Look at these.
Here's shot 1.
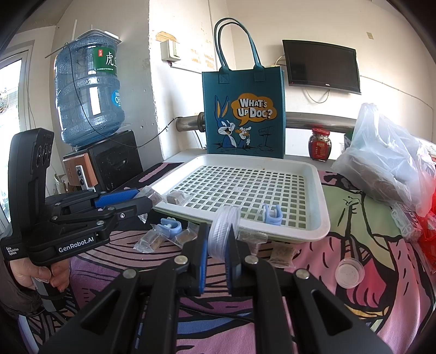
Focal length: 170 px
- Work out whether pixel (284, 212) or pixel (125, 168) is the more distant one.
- pixel (125, 168)
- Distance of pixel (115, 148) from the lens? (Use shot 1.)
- 477 millimeters
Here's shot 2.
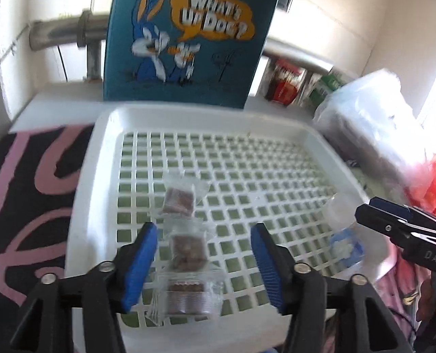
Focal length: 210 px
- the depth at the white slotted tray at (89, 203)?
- 121 millimeters
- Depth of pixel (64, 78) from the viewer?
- 403 millimeters
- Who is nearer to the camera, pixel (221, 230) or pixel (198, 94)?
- pixel (221, 230)
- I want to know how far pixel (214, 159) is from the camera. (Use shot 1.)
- 451 millimeters
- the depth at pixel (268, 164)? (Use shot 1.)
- 391 millimeters
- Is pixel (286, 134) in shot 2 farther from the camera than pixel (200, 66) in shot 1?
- no
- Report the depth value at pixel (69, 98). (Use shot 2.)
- 263 millimeters
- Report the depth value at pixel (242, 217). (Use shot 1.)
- 245 millimeters
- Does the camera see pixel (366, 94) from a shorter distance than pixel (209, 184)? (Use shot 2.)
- no
